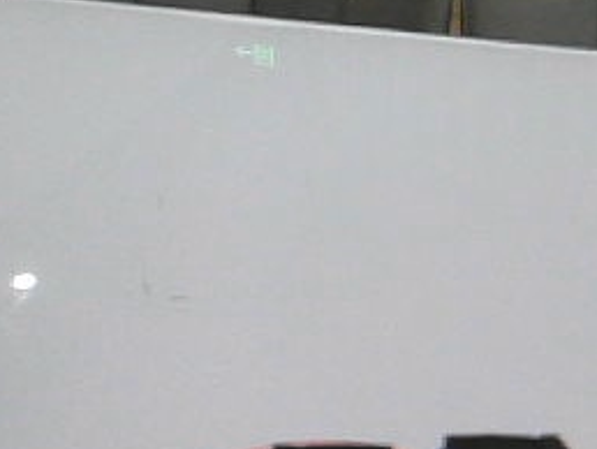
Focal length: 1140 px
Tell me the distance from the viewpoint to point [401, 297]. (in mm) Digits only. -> 565
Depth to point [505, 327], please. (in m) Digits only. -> 0.537
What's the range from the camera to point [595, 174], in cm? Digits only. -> 66.6
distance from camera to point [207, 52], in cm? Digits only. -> 87.3
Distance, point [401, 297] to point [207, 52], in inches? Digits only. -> 14.6
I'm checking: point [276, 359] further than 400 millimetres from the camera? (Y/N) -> Y
